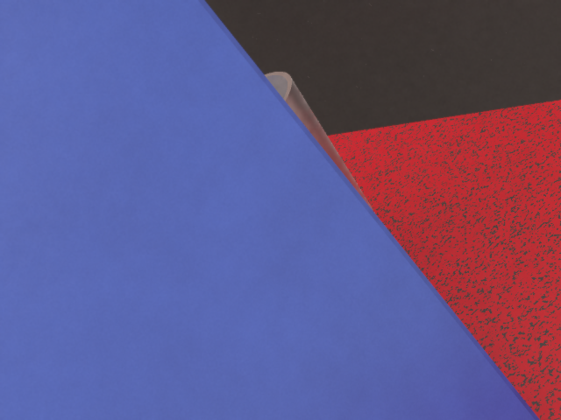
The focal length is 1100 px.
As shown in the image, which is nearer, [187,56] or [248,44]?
[187,56]

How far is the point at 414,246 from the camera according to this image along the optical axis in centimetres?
64.3

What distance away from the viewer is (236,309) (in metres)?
0.382

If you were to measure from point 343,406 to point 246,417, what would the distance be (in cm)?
4.1

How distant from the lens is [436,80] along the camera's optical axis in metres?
1.168

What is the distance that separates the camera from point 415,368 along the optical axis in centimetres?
42.7

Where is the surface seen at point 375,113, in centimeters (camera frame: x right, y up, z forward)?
(10.9, 11.1, 126.8)

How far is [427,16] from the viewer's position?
1.100 m

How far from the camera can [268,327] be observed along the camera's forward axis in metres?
0.390

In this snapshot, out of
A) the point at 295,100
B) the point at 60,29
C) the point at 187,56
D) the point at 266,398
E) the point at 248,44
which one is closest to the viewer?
the point at 60,29

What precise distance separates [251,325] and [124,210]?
0.064 m

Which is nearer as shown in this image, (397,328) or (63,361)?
(63,361)

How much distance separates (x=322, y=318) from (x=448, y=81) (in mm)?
794

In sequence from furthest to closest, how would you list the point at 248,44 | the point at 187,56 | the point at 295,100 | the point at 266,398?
the point at 248,44 > the point at 295,100 > the point at 266,398 > the point at 187,56

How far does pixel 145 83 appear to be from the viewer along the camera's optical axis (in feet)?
1.168

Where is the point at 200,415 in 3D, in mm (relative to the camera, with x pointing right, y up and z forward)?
(-28, -71, 379)

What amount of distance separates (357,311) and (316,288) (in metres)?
0.021

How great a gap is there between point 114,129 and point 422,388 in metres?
0.164

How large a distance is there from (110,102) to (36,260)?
5.5 centimetres

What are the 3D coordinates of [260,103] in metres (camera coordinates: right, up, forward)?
(-0.007, 0.037, 0.379)

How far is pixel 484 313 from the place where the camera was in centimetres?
56.0

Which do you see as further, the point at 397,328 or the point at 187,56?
the point at 397,328

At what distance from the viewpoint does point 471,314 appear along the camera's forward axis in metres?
0.566
